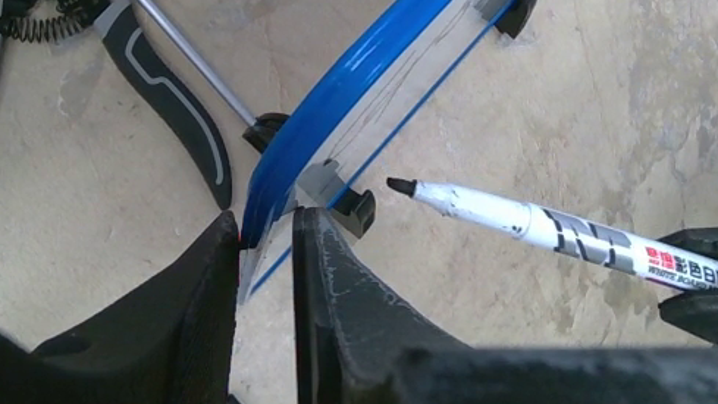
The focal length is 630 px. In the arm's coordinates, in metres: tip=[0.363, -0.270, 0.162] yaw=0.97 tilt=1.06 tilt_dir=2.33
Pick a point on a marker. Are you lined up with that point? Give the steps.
Marker: at (535, 225)
Spot straight below the gripper: (172, 222)
Error right in the picture ≈ 0.056 m
Error up in the picture ≈ -0.002 m
Picture right, in the arm's axes = (cos(yaw), sin(yaw)) = (cos(0.97), sin(0.97)) = (0.565, 0.825)
Picture up, in the arm's axes = (-sin(yaw), cos(yaw)) = (-0.825, 0.565)
Move = error right × picture right + error up × picture up = 0.056 × (0.565, 0.825) + (-0.002) × (-0.825, 0.565) = (0.033, 0.045) m
New position = tip + move = (0.363, -0.270) + (0.033, 0.045) = (0.396, -0.225) m
Distance to move = √(0.033² + 0.045²) = 0.056 m
Lined up (within 0.02 m)? 0.056 ≥ 0.02, so no
